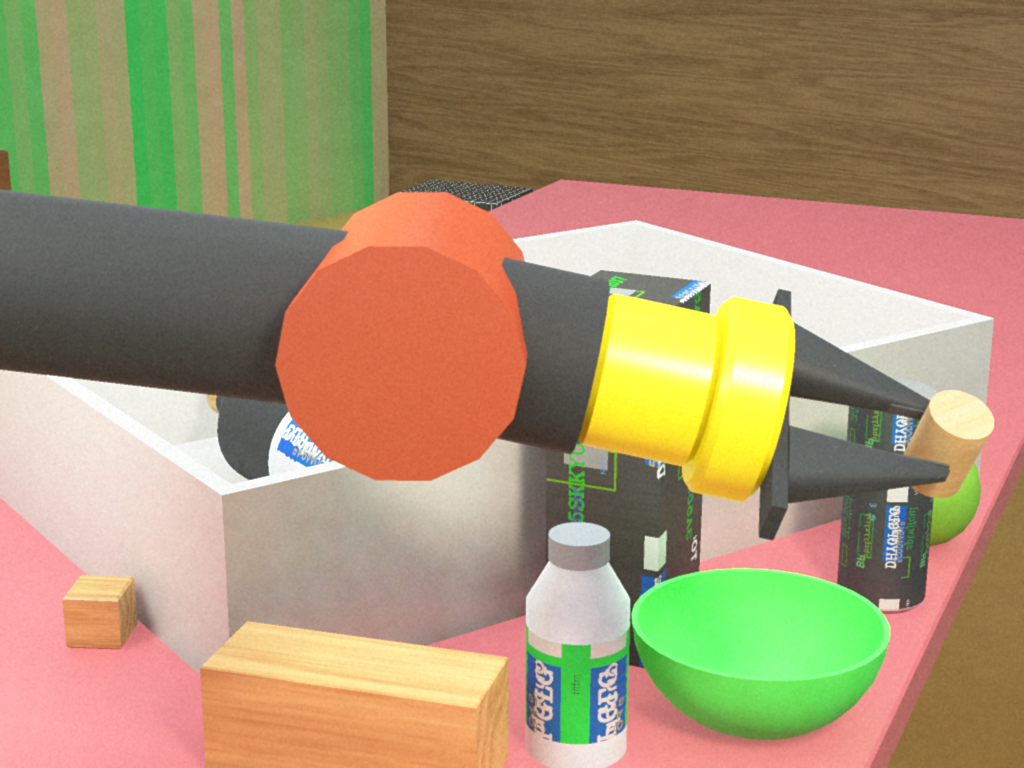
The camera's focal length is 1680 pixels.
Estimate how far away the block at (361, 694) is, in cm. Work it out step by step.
Actual span ≈ 14.9 cm
Edge pixels: (201, 694), (507, 694)
Apparent span = 507 − 201 = 306 px
Depth = focal length × actual span / apparent span = 1680 × 14.9 / 306 = 81.8 cm
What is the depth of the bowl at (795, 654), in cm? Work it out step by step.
Actual span ≈ 12.3 cm
Edge pixels: (639, 654), (885, 654)
Apparent span = 885 − 639 = 246 px
Depth = focal length × actual span / apparent span = 1680 × 12.3 / 246 = 84.0 cm
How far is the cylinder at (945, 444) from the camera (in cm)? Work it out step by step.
Actual span ≈ 2.5 cm
Edge pixels: (916, 429), (975, 459)
Apparent span = √((975 − 916)² + (459 − 429)²) = 66 px
Depth = focal length × actual span / apparent span = 1680 × 2.5 / 66 = 63.6 cm
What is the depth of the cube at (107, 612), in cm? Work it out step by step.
Actual span ≈ 4.2 cm
Edge pixels: (63, 611), (136, 613)
Apparent span = √((136 − 63)² + (613 − 611)²) = 73 px
Depth = focal length × actual span / apparent span = 1680 × 4.2 / 73 = 96.7 cm
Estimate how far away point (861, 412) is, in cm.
97.6
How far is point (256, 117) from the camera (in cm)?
494.4
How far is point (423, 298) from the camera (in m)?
0.596
